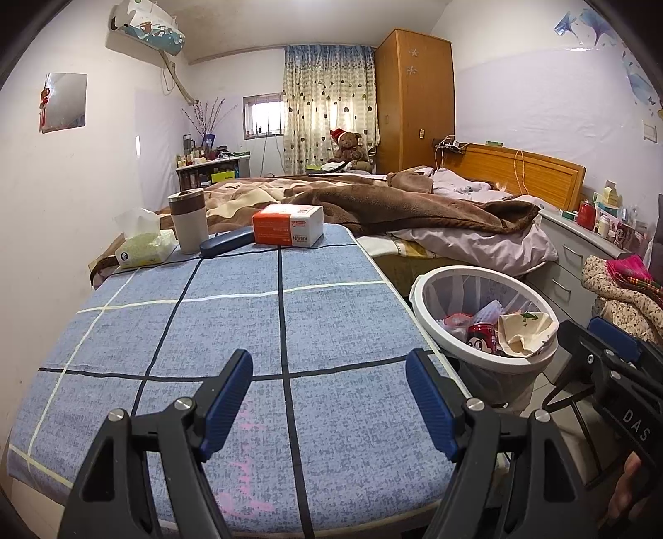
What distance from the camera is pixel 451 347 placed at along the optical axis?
25.4 centimetres

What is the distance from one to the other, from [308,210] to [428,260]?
47.3cm

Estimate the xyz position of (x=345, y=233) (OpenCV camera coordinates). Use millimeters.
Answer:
(40, -119, 571)

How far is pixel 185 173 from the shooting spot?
2167mm

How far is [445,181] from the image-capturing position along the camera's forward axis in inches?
58.56

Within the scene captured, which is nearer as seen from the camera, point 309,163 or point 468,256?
point 468,256

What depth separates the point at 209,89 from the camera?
2013 mm

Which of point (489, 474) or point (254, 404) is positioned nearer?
point (489, 474)

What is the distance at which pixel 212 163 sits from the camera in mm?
2171

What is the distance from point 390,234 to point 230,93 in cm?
265.9

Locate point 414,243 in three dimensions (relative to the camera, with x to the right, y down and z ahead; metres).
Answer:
(0.289, -0.143, 0.810)

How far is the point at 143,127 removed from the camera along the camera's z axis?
4.497ft

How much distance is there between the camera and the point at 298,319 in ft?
1.027

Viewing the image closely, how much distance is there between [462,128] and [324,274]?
219.7 cm

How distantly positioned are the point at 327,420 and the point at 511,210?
40.99 inches

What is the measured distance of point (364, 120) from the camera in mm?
2345

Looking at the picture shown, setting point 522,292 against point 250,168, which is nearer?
point 522,292

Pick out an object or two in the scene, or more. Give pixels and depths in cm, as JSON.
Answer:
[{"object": "blue checked table", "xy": [264, 332], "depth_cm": 29.1}, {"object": "orange-and-white box", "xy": [287, 226], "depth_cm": 49.1}, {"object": "tissue pack", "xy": [142, 249], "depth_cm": 44.3}, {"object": "white round trash bin", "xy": [423, 294], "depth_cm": 34.9}, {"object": "grey cup", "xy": [188, 220], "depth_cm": 47.3}, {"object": "dark blue case", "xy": [225, 243], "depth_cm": 49.7}]
